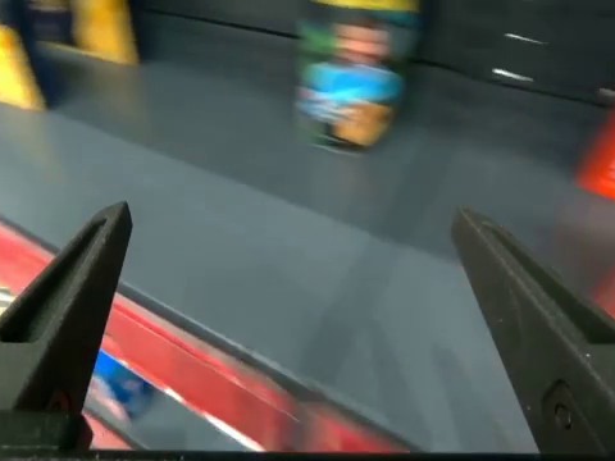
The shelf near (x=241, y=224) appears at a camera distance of 30.9 cm.
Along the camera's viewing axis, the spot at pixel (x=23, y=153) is 34.5 cm out.
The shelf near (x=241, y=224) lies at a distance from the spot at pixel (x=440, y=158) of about 20.9 cm.
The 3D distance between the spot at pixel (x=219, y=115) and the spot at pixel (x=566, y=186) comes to 32.6 cm.
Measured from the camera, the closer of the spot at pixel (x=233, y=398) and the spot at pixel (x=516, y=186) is the spot at pixel (x=233, y=398).
